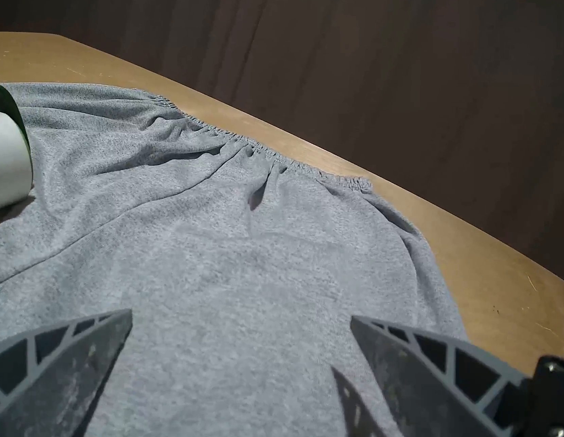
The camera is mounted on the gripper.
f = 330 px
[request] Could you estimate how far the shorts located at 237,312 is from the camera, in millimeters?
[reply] Roughly 137 millimeters from the viewpoint.
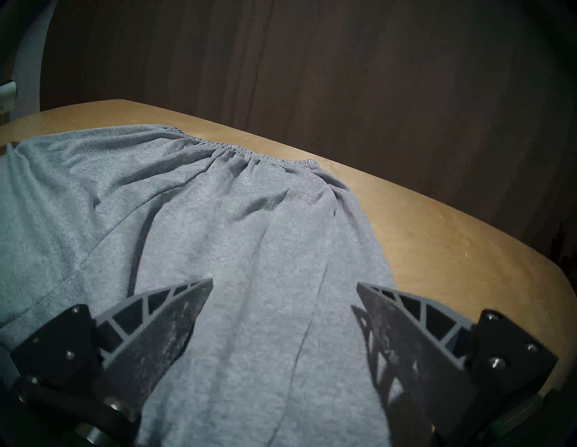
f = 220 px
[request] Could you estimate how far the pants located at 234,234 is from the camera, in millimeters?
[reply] Roughly 155 millimeters from the viewpoint.
